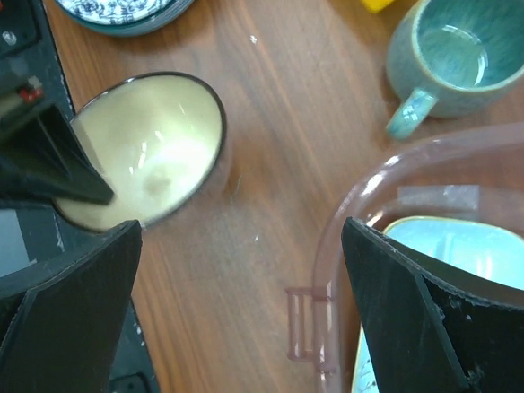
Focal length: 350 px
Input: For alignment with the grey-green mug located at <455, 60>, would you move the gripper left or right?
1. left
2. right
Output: 2
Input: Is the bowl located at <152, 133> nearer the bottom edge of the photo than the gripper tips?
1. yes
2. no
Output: 2
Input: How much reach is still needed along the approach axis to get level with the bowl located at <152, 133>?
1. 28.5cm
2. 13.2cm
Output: 2
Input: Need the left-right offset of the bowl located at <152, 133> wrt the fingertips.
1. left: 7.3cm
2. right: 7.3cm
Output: 1
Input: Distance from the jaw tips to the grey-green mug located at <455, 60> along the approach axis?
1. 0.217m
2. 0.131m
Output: 1
